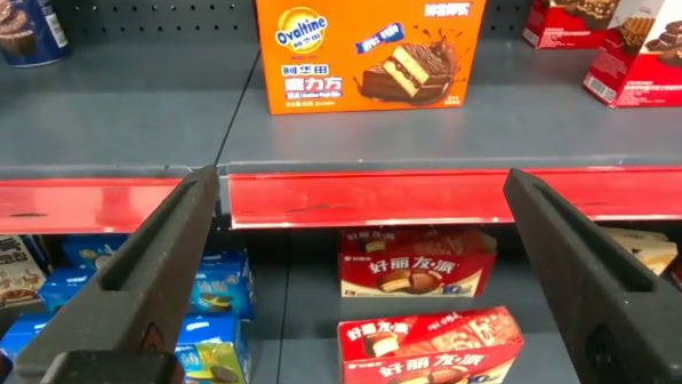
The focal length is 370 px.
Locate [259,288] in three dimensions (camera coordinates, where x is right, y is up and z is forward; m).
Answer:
(-0.156, -0.185, 0.714)

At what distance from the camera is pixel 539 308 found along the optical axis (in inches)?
27.25

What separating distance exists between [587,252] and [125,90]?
0.424m

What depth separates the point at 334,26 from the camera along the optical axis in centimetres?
29.9

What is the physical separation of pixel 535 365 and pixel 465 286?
16.2 cm

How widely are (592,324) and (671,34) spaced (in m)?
0.351

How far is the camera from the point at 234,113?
1.134 feet

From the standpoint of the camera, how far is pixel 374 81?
13.25 inches

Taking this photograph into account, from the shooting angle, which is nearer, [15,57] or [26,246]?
[15,57]

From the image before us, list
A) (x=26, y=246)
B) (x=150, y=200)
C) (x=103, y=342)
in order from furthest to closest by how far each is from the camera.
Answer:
(x=26, y=246), (x=150, y=200), (x=103, y=342)

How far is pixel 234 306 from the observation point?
63.5 cm

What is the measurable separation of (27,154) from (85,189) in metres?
0.063

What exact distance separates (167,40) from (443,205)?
0.433 m

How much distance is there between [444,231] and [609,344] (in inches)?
23.99

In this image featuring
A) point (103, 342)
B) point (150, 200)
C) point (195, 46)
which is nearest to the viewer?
point (103, 342)

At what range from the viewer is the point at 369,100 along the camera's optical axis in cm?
34.8

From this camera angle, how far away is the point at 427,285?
69.3 cm

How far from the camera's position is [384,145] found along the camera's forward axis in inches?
12.21

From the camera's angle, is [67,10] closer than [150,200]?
No

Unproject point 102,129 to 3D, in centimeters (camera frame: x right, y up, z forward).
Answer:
(-20.7, 5.4, 31.8)

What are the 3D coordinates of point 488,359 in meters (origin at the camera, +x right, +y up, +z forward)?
(0.203, -0.231, 0.514)

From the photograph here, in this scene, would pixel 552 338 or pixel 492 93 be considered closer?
pixel 492 93

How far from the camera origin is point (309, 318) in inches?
26.56
